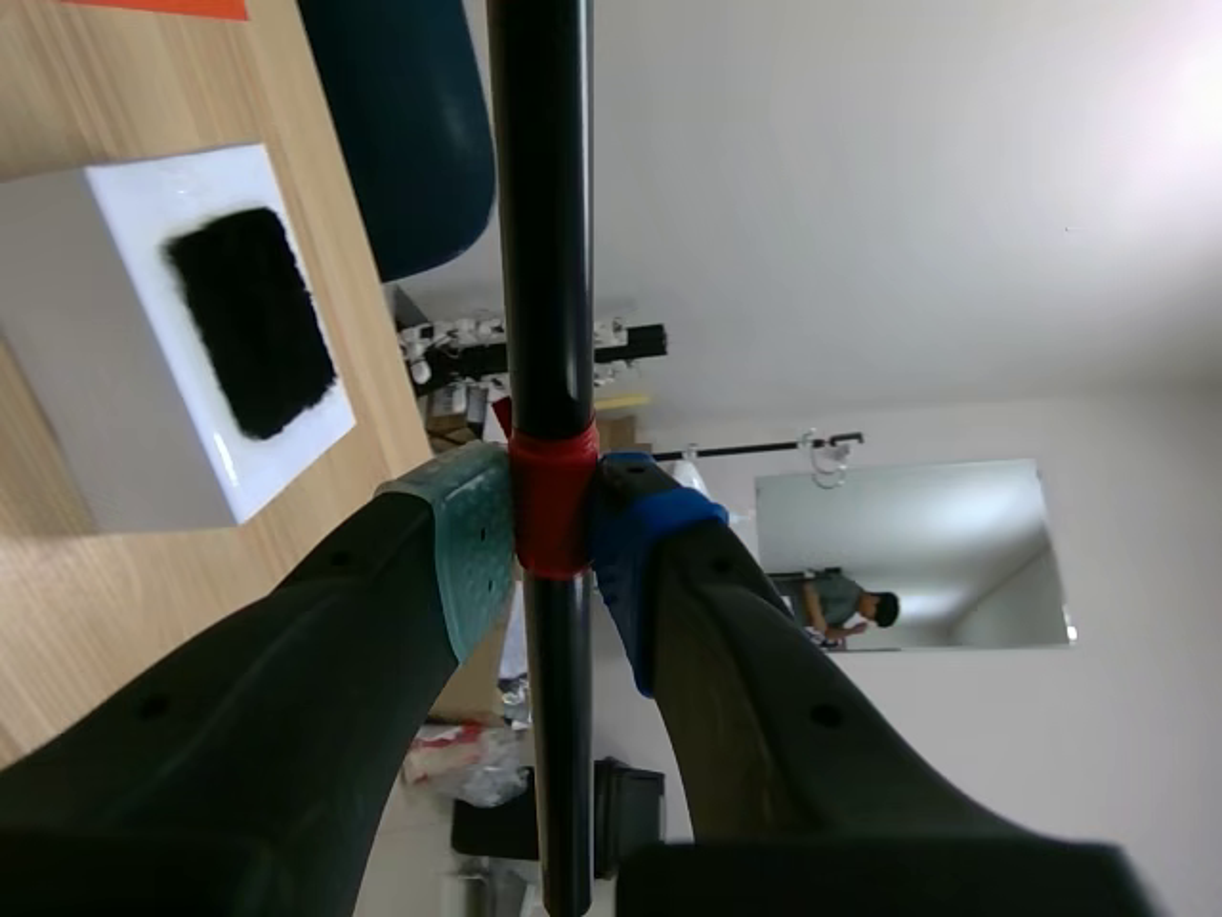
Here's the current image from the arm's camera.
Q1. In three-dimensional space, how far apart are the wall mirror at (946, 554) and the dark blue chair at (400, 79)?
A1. ~269.7 cm

